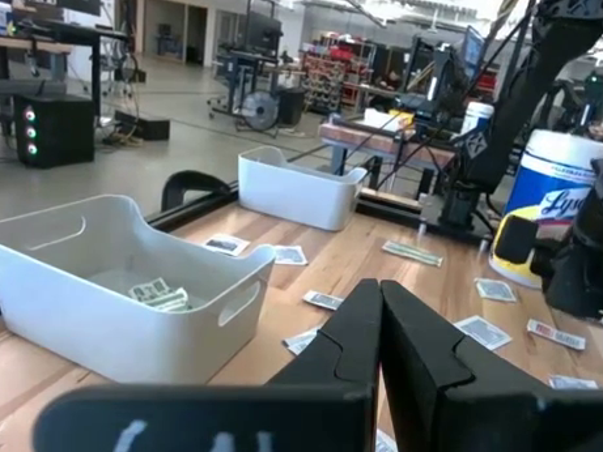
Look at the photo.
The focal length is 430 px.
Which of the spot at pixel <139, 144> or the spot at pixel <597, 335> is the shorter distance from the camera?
The spot at pixel <597, 335>.
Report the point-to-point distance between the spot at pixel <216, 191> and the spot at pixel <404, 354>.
Roughly 25.4 inches.
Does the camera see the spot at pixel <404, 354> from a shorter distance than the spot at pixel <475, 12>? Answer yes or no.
Yes.
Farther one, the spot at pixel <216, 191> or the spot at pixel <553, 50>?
The spot at pixel <216, 191>.
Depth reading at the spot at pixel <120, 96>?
Roughly 170.3 inches.
